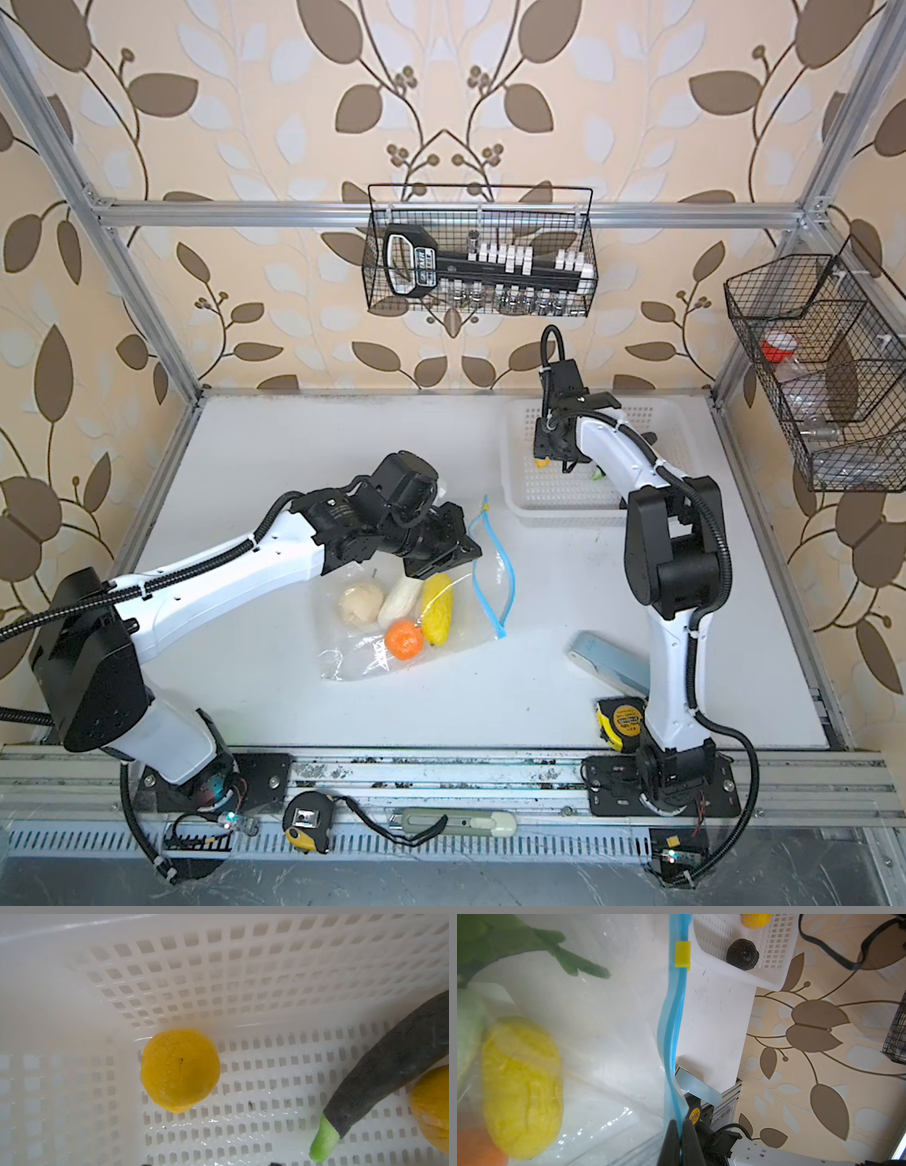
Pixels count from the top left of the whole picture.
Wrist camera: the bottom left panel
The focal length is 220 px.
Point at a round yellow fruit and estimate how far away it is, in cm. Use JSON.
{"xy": [180, 1069], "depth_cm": 13.2}
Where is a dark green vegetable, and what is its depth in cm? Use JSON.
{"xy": [419, 1051], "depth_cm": 14.3}
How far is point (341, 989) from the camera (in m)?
0.151
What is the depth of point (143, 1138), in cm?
18.2
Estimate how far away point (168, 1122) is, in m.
0.180
